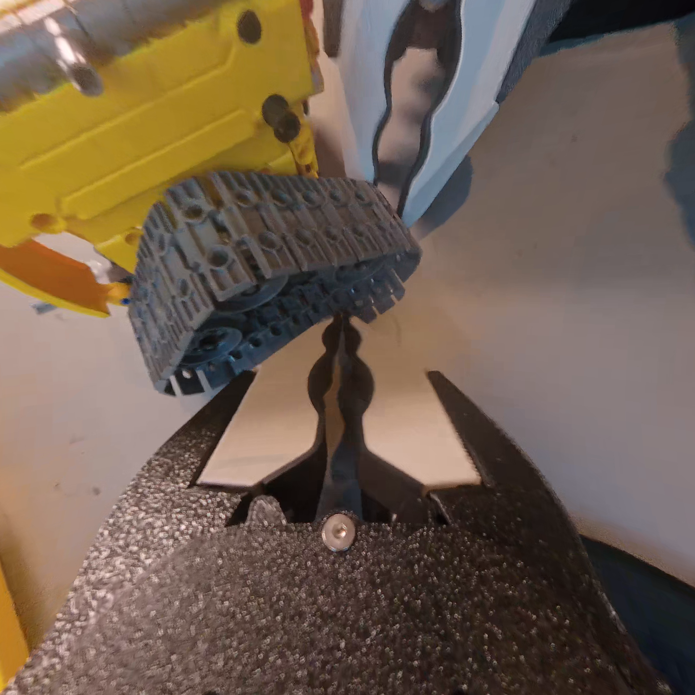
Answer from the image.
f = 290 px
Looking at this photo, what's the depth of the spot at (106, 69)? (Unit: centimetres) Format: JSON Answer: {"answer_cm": 5.7}
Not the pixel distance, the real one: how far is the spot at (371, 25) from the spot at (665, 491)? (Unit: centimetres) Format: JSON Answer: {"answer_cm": 22.5}
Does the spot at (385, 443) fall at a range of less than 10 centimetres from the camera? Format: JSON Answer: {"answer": true}
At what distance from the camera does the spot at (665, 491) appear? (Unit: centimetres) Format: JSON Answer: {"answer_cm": 12.9}
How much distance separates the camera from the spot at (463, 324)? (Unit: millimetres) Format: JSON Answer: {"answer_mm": 153}
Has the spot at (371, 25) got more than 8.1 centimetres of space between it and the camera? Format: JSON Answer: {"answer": true}
